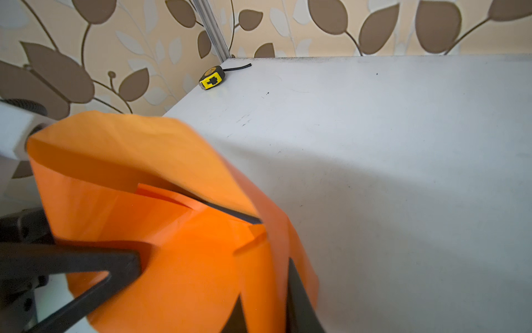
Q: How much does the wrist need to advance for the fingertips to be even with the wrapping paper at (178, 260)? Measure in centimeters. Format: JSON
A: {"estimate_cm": 2.7}
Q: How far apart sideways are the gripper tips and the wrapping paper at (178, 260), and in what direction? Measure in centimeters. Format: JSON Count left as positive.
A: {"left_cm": 6.7}
